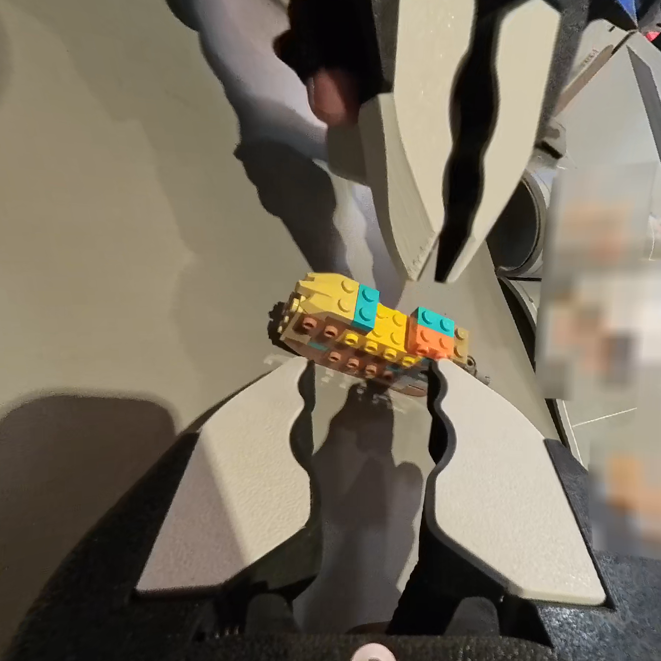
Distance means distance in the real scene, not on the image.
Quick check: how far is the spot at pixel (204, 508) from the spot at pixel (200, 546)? 0.8 cm
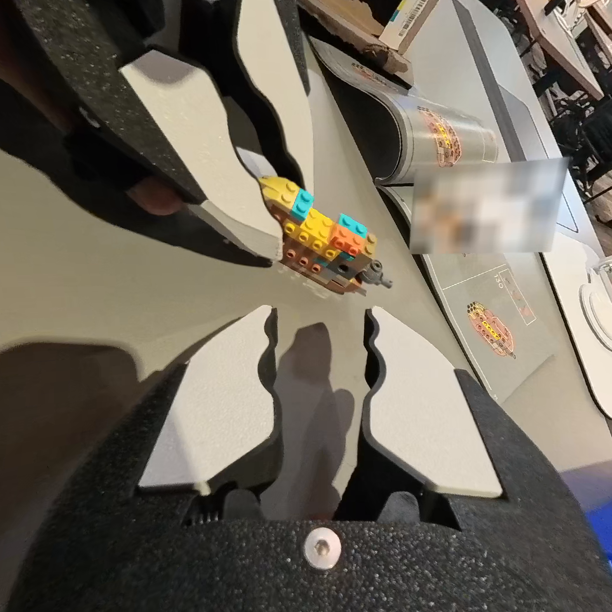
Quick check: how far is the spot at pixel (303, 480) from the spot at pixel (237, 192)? 12.9 cm
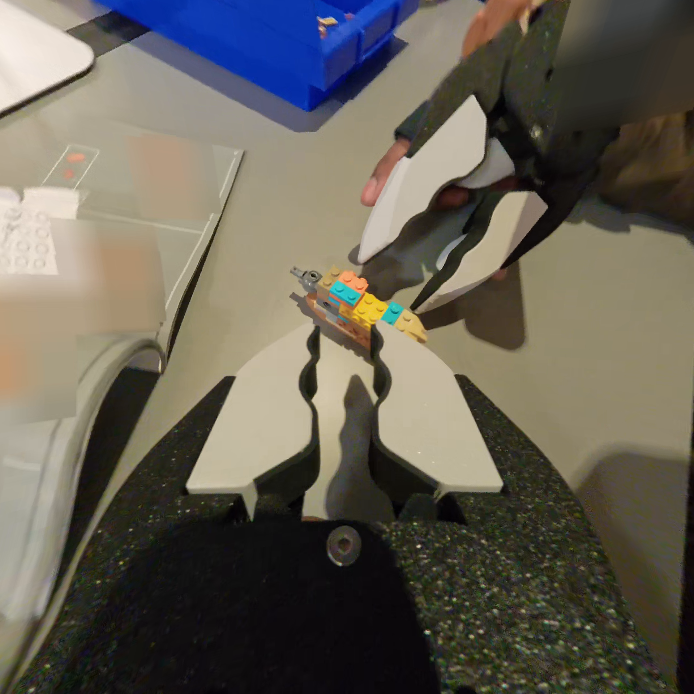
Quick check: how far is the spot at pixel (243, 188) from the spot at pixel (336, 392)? 17.9 cm
